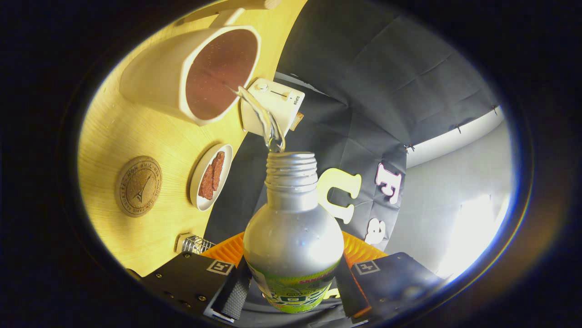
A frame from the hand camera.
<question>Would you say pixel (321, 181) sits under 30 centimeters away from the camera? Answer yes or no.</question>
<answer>no</answer>
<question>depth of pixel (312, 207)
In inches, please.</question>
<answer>about 3.2 inches</answer>
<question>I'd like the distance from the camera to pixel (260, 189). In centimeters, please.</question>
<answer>about 65.6 centimeters</answer>
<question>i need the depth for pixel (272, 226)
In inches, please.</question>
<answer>about 2.9 inches</answer>
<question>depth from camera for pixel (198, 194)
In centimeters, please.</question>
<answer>about 27.8 centimeters</answer>
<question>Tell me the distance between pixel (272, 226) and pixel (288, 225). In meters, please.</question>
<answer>about 0.009 meters</answer>
